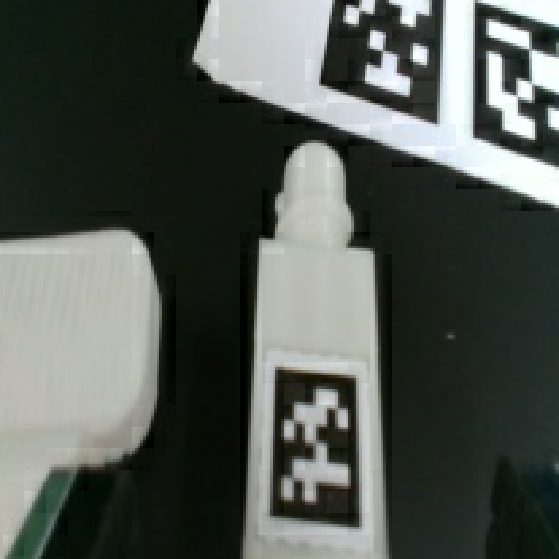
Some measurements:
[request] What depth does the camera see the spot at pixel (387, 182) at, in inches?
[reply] 6.2 inches
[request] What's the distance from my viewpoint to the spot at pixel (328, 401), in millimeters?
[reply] 100 millimeters
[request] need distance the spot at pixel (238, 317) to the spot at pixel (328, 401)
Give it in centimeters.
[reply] 4.8 centimeters
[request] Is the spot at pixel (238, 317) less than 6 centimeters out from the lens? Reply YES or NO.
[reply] NO
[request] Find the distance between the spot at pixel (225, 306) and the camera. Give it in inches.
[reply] 5.6 inches
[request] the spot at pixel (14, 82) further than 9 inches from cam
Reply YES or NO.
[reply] NO
